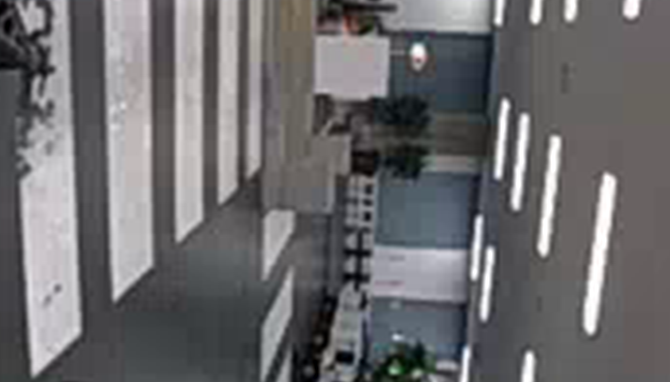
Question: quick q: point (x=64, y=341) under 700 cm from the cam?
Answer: Yes

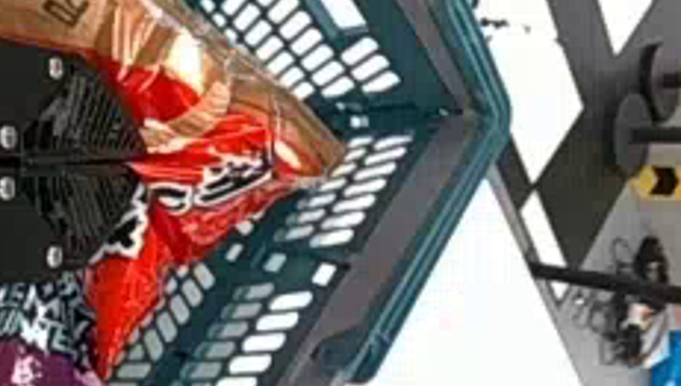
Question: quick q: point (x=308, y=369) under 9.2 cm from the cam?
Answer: No

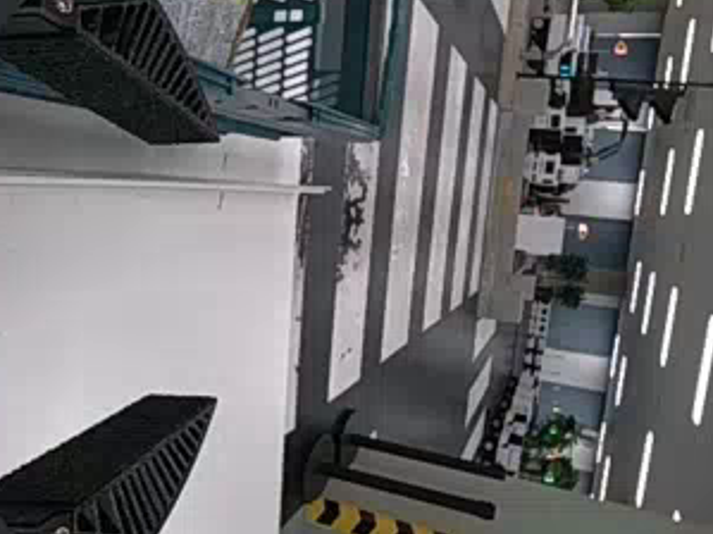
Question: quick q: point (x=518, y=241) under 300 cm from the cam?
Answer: No

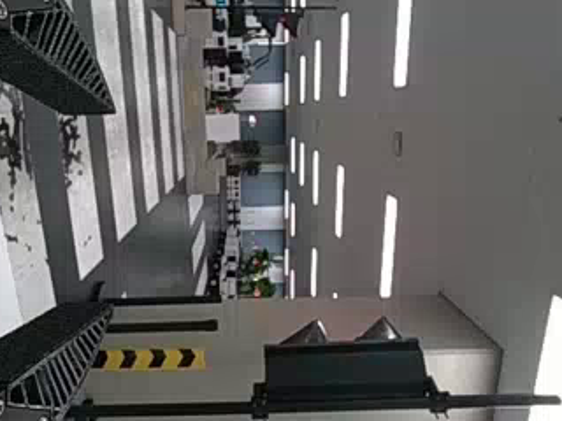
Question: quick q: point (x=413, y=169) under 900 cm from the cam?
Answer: Yes

